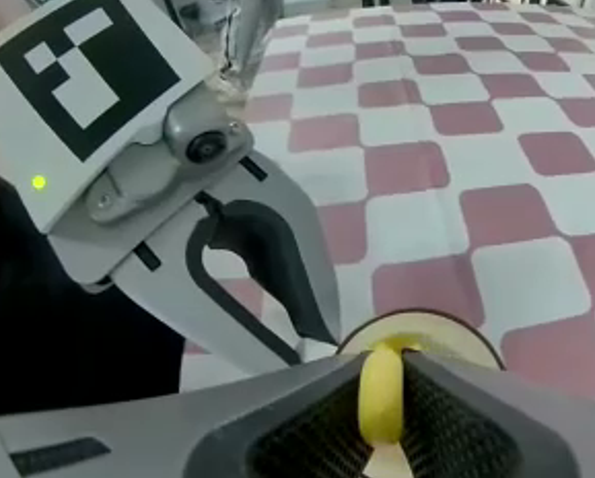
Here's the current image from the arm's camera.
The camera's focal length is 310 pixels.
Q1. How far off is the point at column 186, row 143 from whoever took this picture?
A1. Approximately 120 millimetres.

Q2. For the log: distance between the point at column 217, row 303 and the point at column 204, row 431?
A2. Approximately 83 millimetres.

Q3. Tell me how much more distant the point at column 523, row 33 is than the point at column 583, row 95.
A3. Approximately 105 millimetres.

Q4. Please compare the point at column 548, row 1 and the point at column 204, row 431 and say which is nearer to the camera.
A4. The point at column 204, row 431.

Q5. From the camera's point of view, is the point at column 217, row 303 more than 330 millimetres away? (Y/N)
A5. N.

